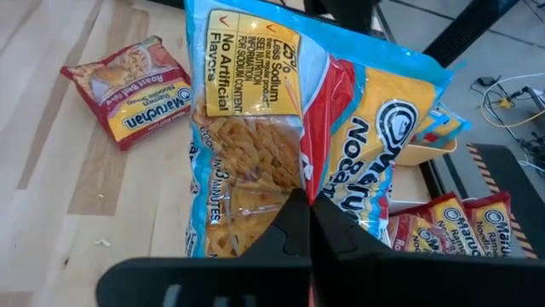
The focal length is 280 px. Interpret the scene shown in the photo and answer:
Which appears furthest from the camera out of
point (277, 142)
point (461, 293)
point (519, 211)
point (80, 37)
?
point (519, 211)

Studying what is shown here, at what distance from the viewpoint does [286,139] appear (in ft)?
0.341

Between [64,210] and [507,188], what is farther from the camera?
[507,188]

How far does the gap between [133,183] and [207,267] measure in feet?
1.133

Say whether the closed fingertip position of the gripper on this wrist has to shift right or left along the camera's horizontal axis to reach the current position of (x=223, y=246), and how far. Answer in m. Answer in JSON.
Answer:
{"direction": "left", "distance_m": 0.031}

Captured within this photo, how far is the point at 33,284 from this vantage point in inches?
10.26

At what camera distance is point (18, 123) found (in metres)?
0.328

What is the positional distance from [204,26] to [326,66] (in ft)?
0.158

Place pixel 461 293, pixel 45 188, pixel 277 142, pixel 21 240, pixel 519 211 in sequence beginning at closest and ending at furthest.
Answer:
1. pixel 461 293
2. pixel 277 142
3. pixel 21 240
4. pixel 45 188
5. pixel 519 211

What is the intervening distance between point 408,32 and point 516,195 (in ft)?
5.462

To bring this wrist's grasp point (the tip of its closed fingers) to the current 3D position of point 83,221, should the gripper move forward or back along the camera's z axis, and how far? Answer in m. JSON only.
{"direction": "forward", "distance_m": 0.191}

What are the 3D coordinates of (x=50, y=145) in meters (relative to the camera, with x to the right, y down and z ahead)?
(-0.269, -0.012, 0.327)

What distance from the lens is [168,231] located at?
0.324 metres

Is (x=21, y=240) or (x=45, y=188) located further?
(x=45, y=188)

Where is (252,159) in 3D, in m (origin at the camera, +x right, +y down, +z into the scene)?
(-0.009, 0.002, 0.108)

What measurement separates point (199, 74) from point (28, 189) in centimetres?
31.5

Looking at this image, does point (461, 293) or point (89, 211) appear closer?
point (461, 293)

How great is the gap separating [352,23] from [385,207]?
0.126 meters

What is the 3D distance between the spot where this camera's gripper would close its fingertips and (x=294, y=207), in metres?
0.023

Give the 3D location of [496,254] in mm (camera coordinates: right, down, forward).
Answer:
(285, 128, 353)

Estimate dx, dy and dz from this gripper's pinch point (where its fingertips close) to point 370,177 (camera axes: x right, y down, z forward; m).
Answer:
(0.029, -0.009, 0.006)

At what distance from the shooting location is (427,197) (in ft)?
1.615

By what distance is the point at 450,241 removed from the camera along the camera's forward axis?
0.353 metres

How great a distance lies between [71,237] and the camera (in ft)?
0.948

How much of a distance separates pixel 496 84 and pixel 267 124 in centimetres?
344.9

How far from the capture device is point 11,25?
0.390 metres

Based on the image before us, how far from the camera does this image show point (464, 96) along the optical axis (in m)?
2.379
